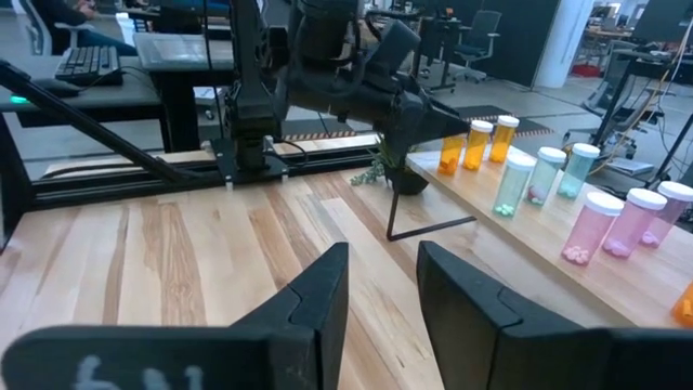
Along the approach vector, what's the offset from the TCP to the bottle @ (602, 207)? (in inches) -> Approx. 6.5 inches
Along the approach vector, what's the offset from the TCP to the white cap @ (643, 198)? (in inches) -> Approx. 7.0 inches
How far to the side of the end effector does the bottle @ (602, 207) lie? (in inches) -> Right 7.6 inches
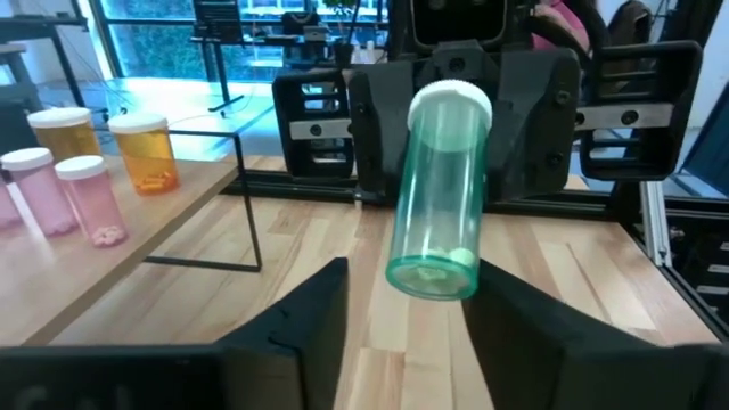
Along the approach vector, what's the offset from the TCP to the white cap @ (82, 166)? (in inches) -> Approx. 5.4 inches
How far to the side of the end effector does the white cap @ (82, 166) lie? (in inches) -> Left 7.8 inches
